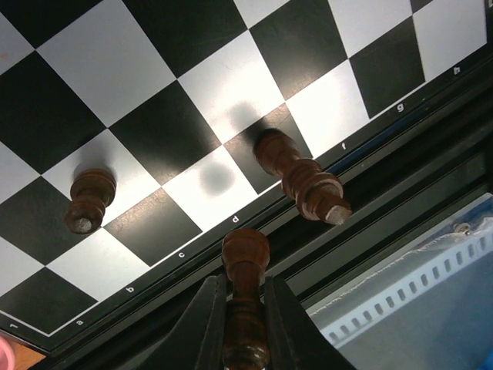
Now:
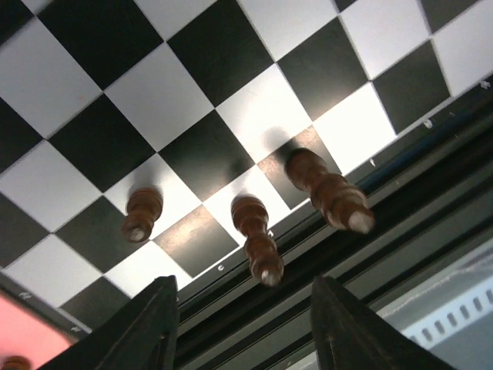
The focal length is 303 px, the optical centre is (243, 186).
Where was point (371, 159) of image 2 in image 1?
[343, 142]
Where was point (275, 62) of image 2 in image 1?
[248, 28]
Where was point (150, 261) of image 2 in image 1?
[101, 250]
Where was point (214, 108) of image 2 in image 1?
[176, 78]
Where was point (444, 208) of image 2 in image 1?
[405, 192]
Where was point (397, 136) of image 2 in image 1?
[370, 119]
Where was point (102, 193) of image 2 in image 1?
[41, 174]
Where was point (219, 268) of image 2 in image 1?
[180, 255]
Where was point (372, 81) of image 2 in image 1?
[350, 58]
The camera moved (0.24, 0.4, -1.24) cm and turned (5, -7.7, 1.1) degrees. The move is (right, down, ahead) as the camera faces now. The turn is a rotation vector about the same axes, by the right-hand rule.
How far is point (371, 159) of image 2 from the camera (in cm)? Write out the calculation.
Match in image 1: (343, 142)
Lens distortion: small
With the camera's turn undone = (343, 142) rotated by (-5, 7.7, -1.1) degrees = (389, 165)
Shift in x = 389 - 371 = 18 px
Pixels from centre = 389 - 243 = 146 px
Depth = (focal length × move right - pixels from centre × move ahead) / shift = (303 × 0.24 - 146 × (-1.24)) / 18 = (72.72 - (-181.04)) / 18 = 253.76 / 18 = 14.1 cm
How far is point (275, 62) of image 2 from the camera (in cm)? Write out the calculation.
Match in image 1: (248, 28)
Lens distortion: small
With the camera's turn undone = (248, 28) rotated by (-5, 7.7, -1.1) degrees = (285, 58)
Shift in x = 285 - 275 = 10 px
Pixels from centre = 285 - 243 = 42 px
Depth = (focal length × move right - pixels from centre × move ahead) / shift = (303 × 0.24 - 42 × (-1.24)) / 10 = (72.72 - (-52.08)) / 10 = 124.8 / 10 = 12.5 cm
